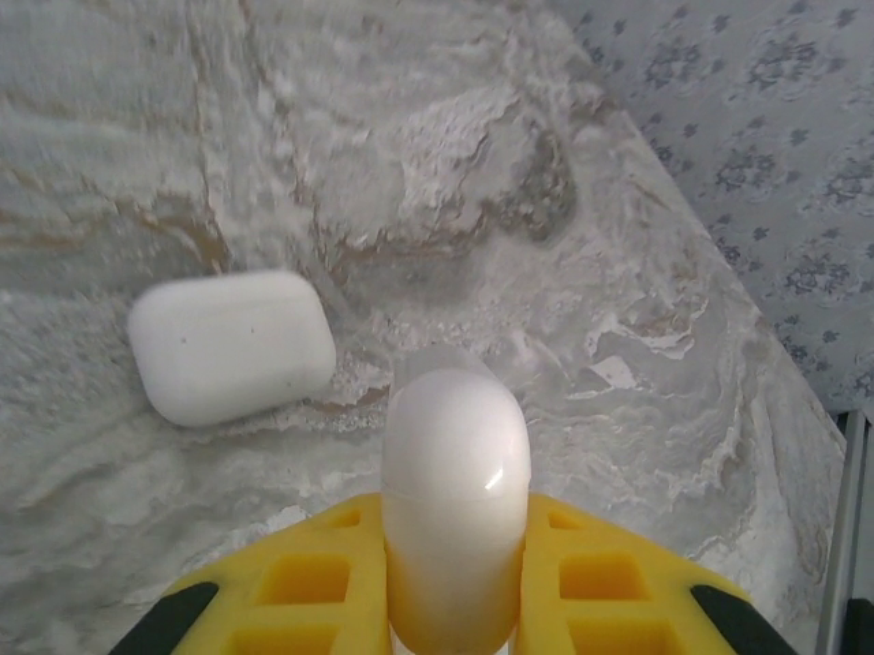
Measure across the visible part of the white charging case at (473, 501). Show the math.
Real span ≈ 2.0 cm
Opposite edges: (382, 498), (527, 503)
Span in the image = sqrt((527 - 382)^2 + (503 - 498)^2) = 145 px
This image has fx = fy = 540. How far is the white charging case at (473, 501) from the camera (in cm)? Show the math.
Distance from the camera = focal length * real span / span in the image = 540 * 2.0 / 145 = 7.4 cm
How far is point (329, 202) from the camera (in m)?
0.227
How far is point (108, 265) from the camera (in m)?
0.166
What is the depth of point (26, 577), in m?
0.127
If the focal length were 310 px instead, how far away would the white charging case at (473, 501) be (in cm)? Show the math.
Distance from the camera = focal length * real span / span in the image = 310 * 2.0 / 145 = 4.3 cm
